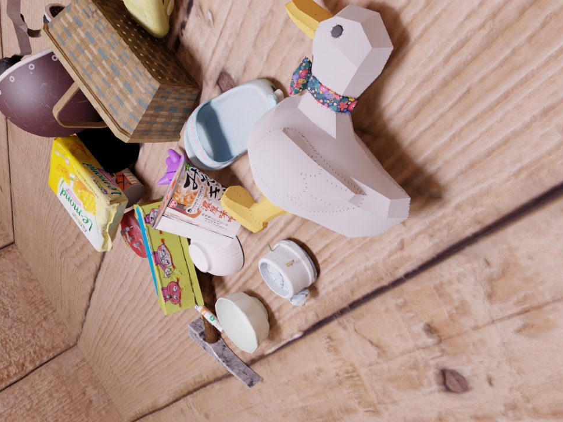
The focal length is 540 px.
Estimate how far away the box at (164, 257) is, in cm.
106.7
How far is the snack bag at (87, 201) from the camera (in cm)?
115.6
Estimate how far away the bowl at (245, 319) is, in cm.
100.7
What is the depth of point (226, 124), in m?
0.75
